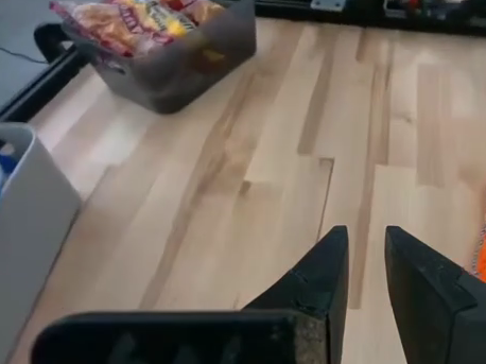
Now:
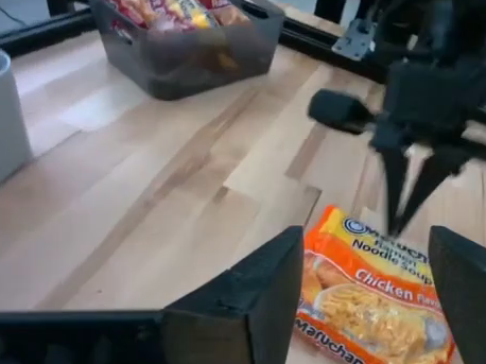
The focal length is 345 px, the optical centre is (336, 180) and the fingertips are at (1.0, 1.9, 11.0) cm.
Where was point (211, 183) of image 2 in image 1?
[233, 181]
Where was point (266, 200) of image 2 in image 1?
[286, 182]
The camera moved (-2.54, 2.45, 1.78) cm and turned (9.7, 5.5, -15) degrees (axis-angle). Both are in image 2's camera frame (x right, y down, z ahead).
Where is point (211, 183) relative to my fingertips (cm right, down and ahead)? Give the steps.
Match in image 1: (233, 181)
Lens distortion: small
Corrected for the turn = (233, 181) rotated by (-9.7, -5.5, 15) degrees = (191, 208)
Shift in y = 208 - 183 = 25 px
Pixels from centre = 208 - 180 = 28 px
Depth = (focal length * move down - pixels from centre * move ahead) / shift = (345 * 2.45 - 28 * 1.78) / 25 = (845.25 - 49.84) / 25 = 795.41 / 25 = 31.8 cm
Right of the camera = (x - centre x) * depth / focal length = (211 - 336) * 31.8 / 345 = -11.5 cm
Down from the camera = (y - centre y) * depth / focal length = (183 - 180) * 31.8 / 345 = 0.3 cm
From the fingertips = (right, down, depth) - fingertips = (-11.5, 0.3, 31.8) - (1.0, 1.9, 11.0) = (-12.5, -1.6, 20.8) cm
Would the fingertips close on that exact spot? no
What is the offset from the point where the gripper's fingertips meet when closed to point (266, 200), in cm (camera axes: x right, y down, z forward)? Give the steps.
Match in image 1: (286, 182)
Lens distortion: small
Corrected for the turn = (286, 182) rotated by (-9.7, -5.5, 15) degrees = (245, 223)
Shift in y = 223 - 200 = 23 px
Pixels from centre = 223 - 180 = 43 px
Depth = (focal length * move down - pixels from centre * move ahead) / shift = (345 * 2.45 - 43 * 1.78) / 23 = (845.25 - 76.54) / 23 = 768.71 / 23 = 33.4 cm
Right of the camera = (x - centre x) * depth / focal length = (266 - 336) * 33.4 / 345 = -6.8 cm
Down from the camera = (y - centre y) * depth / focal length = (200 - 180) * 33.4 / 345 = 1.9 cm
From the fingertips = (right, down, depth) - fingertips = (-6.8, 1.9, 33.4) - (1.0, 1.9, 11.0) = (-7.8, 0.0, 22.4) cm
Would the fingertips close on that exact spot? no
